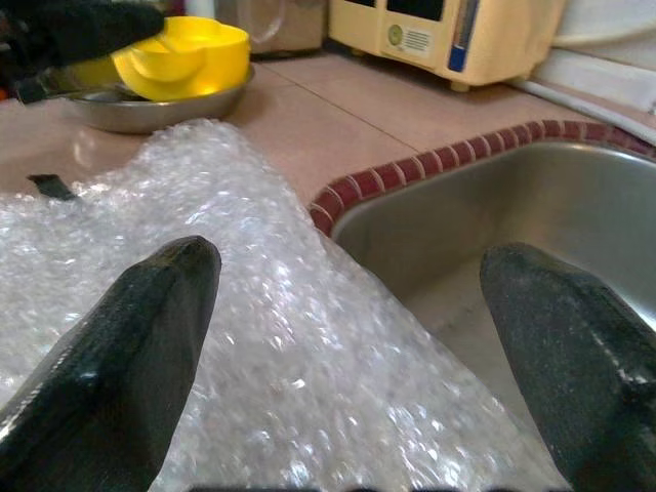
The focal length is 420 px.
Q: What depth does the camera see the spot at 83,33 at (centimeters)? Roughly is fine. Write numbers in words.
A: Twenty-one centimetres.
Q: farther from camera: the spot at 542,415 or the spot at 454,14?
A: The spot at 454,14.
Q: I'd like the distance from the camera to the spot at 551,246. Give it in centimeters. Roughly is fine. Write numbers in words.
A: Forty centimetres.
